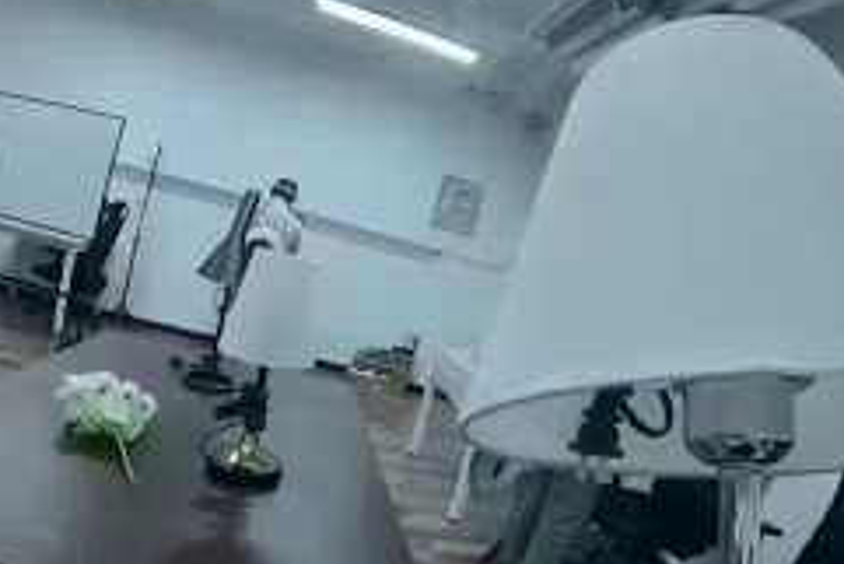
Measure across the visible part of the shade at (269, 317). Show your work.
Physical size: about 17.5 cm
Endpoints: (269, 250), (269, 366)
Size in the image = 366 - 250 = 116 px
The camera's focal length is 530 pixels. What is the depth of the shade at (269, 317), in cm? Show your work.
Distance from the camera = focal length * physical size / size in the image = 530 * 17.5 / 116 = 80.0 cm
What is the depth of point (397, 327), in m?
4.90
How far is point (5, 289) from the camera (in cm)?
404.8
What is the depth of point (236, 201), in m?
4.33
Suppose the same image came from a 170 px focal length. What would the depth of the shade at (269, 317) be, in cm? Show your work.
Distance from the camera = focal length * physical size / size in the image = 170 * 17.5 / 116 = 25.6 cm
